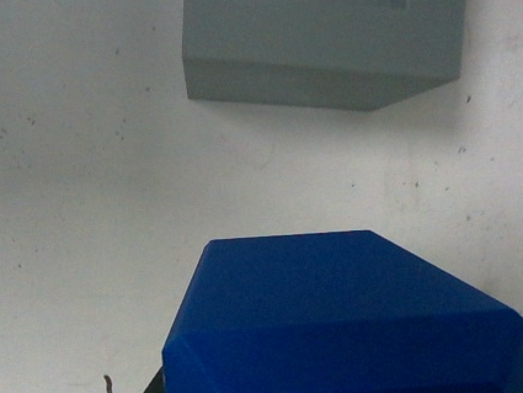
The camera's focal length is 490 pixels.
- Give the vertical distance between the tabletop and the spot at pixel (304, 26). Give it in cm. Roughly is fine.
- About 8 cm.
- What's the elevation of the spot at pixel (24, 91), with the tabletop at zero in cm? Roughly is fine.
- About 0 cm.
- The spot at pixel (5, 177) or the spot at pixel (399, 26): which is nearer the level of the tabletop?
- The spot at pixel (5, 177).
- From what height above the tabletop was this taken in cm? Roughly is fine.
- About 23 cm.
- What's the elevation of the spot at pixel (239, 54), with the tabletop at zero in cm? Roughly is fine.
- About 8 cm.
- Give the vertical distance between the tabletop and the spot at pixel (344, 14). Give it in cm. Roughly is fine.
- About 8 cm.
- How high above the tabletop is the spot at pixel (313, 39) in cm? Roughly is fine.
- About 8 cm.
